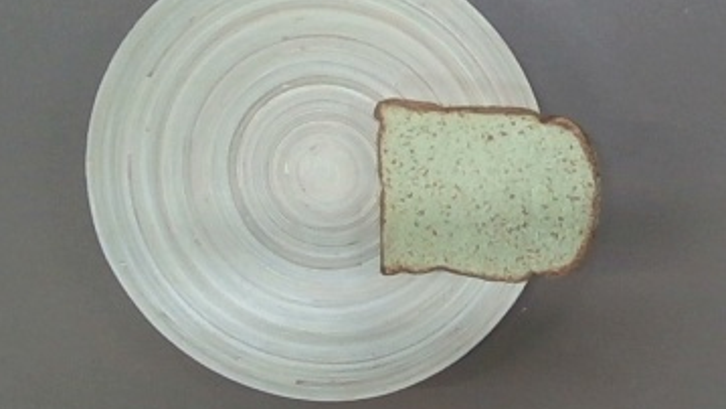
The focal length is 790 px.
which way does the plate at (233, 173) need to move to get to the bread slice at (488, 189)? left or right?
right
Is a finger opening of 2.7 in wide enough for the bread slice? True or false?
false
